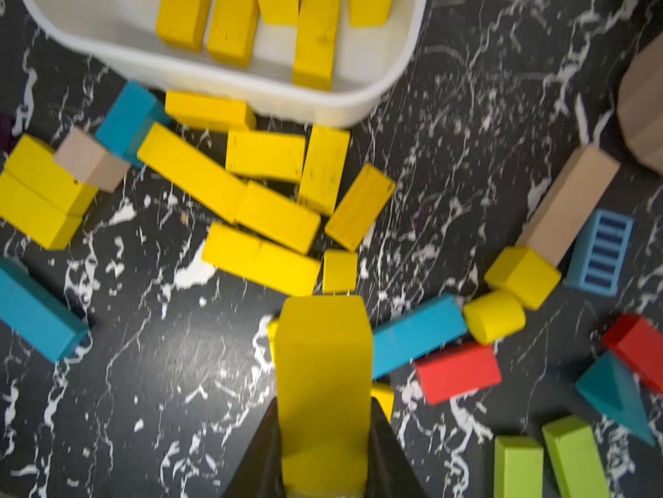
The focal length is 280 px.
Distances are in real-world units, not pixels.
| est. distance the spot at (56, 468) to the spot at (261, 465) | 299 millimetres |
| distance camera to the spot at (56, 468) | 228 millimetres |
| the spot at (519, 389) camera depth | 233 millimetres |
